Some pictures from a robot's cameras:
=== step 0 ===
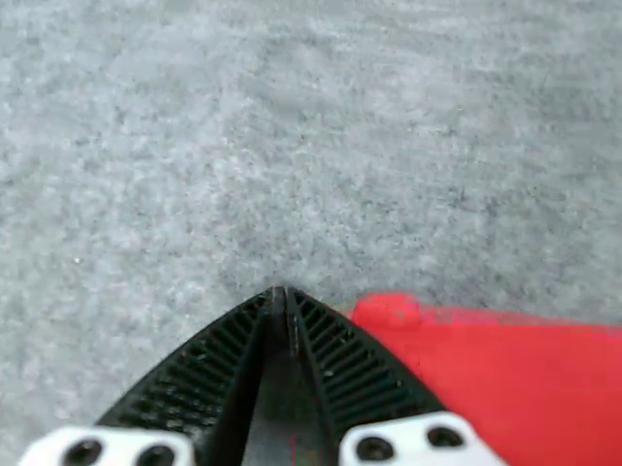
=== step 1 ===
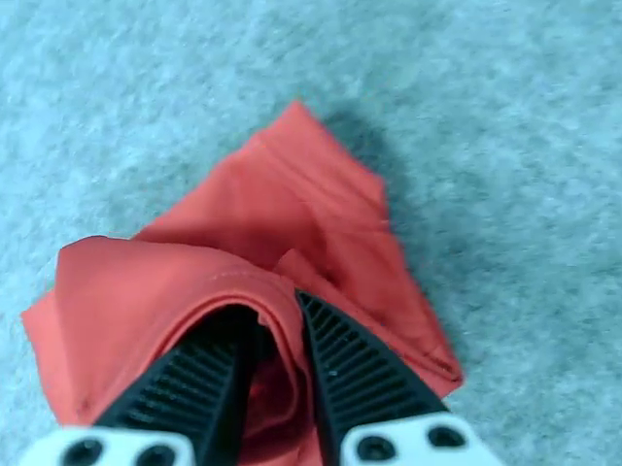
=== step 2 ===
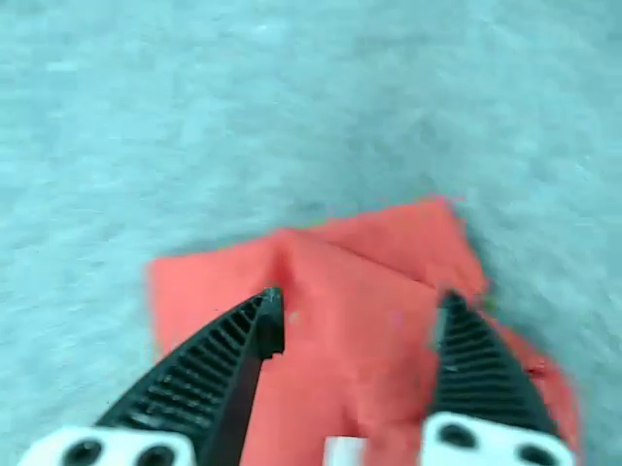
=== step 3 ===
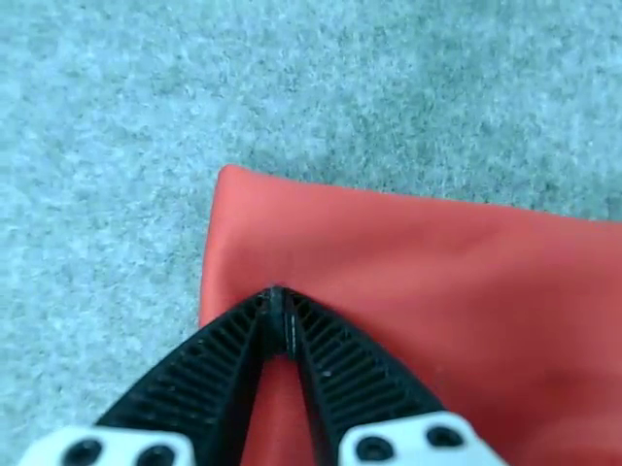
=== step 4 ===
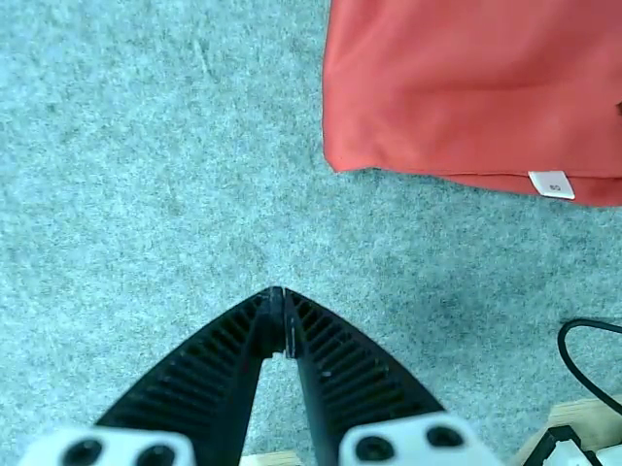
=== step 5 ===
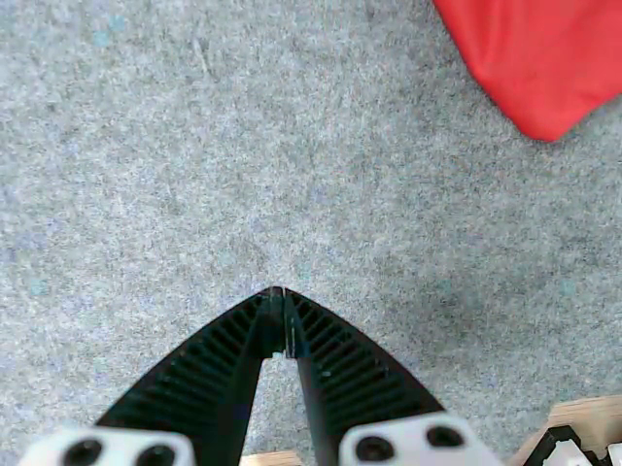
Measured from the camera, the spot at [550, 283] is 24.3 cm away.
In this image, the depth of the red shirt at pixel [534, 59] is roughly 20.3 cm.
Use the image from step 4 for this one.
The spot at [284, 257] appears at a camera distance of 23.9 cm.
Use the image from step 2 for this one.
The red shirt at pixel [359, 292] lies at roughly 23.0 cm from the camera.
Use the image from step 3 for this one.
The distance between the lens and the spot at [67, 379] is 11.9 cm.
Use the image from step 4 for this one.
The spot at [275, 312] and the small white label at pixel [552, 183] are 16.3 cm apart.
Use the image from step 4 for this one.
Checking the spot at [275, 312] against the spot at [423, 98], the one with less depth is the spot at [275, 312].
